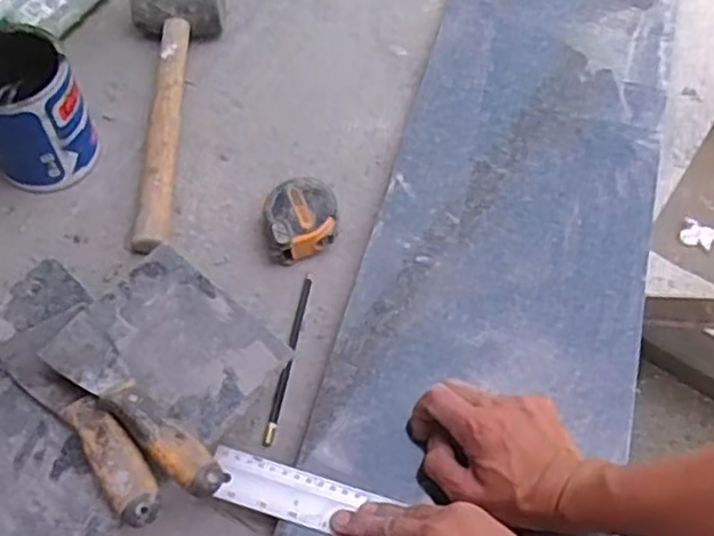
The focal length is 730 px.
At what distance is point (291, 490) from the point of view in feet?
1.882

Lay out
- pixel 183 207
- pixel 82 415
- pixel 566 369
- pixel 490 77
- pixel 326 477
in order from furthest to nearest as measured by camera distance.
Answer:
pixel 490 77, pixel 183 207, pixel 566 369, pixel 326 477, pixel 82 415

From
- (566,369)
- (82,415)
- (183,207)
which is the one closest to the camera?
(82,415)

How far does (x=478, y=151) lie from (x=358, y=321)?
0.235 metres

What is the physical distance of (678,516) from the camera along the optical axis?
45.9 cm

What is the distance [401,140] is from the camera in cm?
76.6

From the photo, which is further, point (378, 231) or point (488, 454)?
point (378, 231)

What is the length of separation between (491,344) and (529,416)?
96 millimetres

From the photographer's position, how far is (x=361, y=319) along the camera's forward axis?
65.4 cm

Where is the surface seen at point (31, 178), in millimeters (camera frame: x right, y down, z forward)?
(-322, -88, 723)

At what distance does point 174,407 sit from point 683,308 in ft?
3.212

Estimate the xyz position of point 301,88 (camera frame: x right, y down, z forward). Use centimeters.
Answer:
(-6.2, -20.0, 82.0)

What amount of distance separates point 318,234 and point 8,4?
44.6 centimetres

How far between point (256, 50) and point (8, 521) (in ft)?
1.840

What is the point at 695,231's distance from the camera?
1.716 meters

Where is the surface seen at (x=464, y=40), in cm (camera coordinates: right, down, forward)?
(12.1, -25.6, 83.3)

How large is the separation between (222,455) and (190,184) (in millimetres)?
288

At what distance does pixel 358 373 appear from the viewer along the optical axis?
2.064ft

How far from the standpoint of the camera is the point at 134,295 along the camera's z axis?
0.587 m

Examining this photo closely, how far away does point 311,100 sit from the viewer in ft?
2.659

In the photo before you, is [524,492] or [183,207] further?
[183,207]

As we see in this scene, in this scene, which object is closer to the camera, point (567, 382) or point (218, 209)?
point (567, 382)

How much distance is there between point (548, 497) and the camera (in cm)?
53.8
